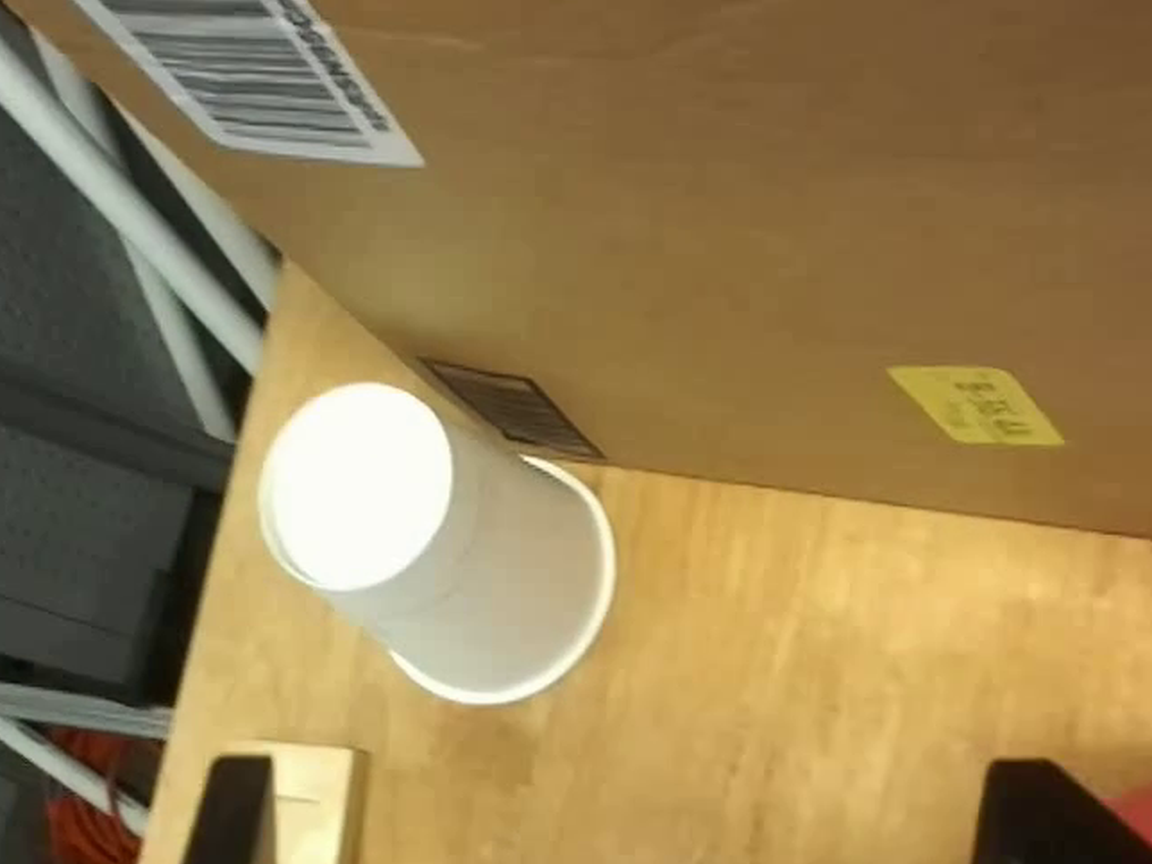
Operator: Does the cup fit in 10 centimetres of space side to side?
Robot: Yes.
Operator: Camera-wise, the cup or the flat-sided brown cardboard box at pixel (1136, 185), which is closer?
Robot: The flat-sided brown cardboard box.
